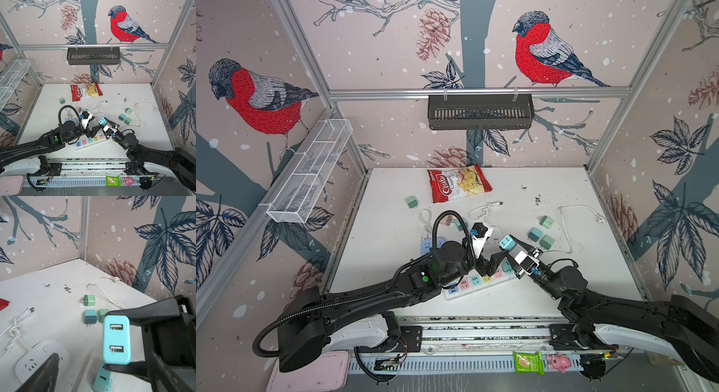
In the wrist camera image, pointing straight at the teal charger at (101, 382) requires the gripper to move down.
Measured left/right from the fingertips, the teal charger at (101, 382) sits 1mm left.
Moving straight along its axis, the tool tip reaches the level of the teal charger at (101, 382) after 62mm.
